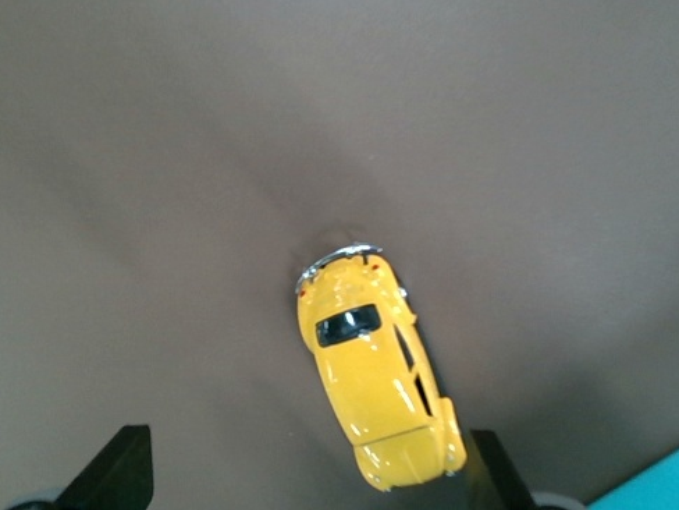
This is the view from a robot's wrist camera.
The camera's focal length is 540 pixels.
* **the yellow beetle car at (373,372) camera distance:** 0.213 meters
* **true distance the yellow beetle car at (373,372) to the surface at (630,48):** 0.159 meters
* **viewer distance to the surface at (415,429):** 0.220 meters
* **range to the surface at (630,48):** 0.200 meters
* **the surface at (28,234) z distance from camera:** 0.249 meters
